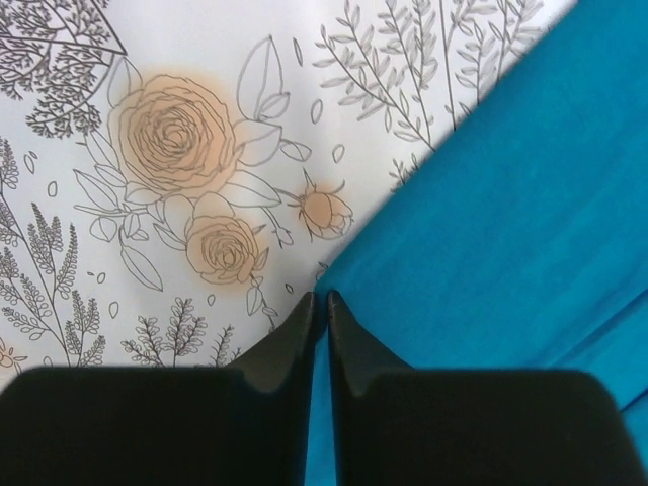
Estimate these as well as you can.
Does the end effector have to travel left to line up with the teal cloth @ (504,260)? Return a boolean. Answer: False
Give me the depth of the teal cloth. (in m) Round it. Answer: Around 0.15 m.
